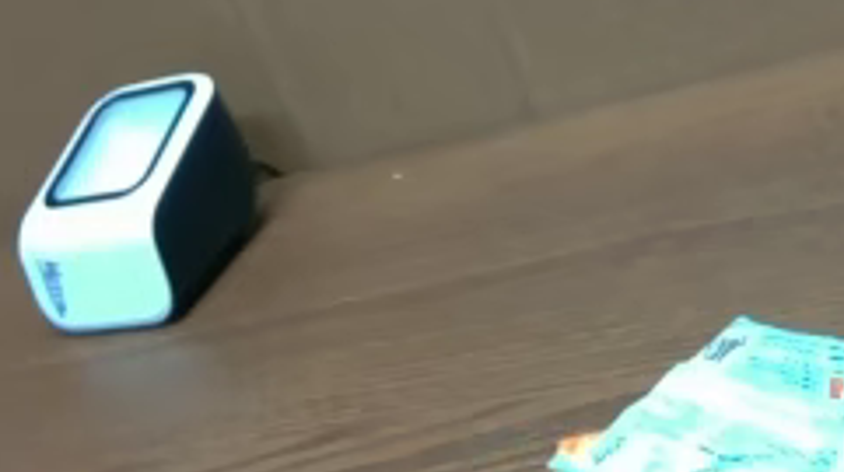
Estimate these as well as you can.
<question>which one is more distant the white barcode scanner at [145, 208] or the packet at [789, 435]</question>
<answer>white barcode scanner</answer>
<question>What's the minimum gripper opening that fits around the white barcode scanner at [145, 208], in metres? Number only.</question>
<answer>0.143</answer>
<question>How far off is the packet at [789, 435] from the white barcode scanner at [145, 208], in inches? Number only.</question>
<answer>14.9</answer>
